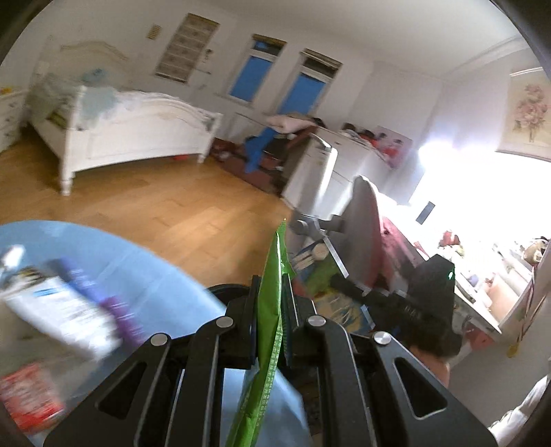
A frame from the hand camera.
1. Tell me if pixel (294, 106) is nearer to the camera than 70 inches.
Nope.
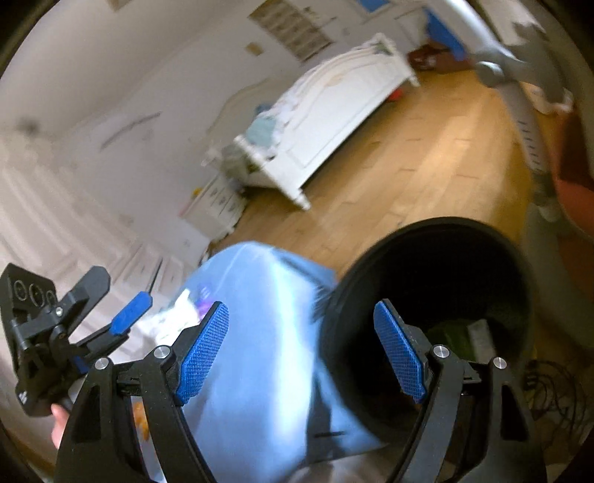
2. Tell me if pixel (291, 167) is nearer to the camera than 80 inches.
Yep.
